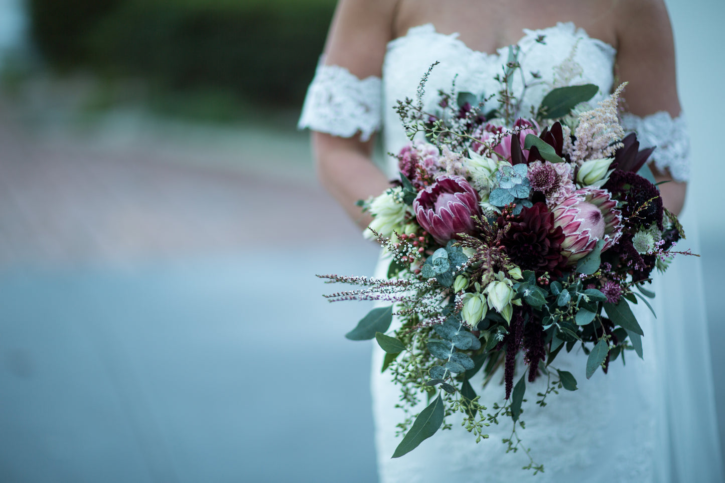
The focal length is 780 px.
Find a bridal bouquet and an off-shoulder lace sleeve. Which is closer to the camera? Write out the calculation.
Bridal bouquet: at (510, 252), depth ≈ 77.4 cm
Off-shoulder lace sleeve: at (342, 103), depth ≈ 107.1 cm
Comparison: 77.4 < 107.1
Answer: bridal bouquet
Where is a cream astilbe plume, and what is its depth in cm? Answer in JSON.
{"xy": [599, 130], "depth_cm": 81.7}
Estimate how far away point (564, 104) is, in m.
0.900
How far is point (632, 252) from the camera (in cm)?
79.4
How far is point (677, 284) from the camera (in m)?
1.120
